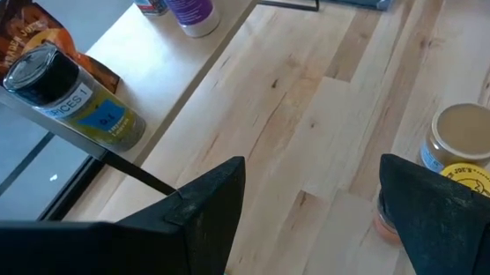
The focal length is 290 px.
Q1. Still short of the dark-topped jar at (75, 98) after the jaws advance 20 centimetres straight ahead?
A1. No

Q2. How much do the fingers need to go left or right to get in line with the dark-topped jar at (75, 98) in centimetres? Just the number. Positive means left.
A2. +17.1

